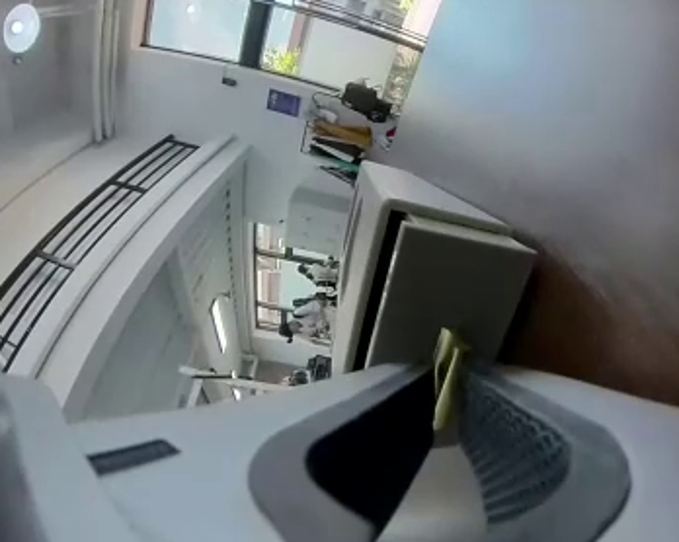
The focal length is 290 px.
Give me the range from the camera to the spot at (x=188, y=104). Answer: 400.1 cm
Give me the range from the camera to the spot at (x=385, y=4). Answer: 297.0 cm
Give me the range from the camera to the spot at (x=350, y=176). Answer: 416.1 cm
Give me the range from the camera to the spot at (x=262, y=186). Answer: 474.1 cm
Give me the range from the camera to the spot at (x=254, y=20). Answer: 330.9 cm
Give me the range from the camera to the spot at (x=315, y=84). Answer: 376.7 cm
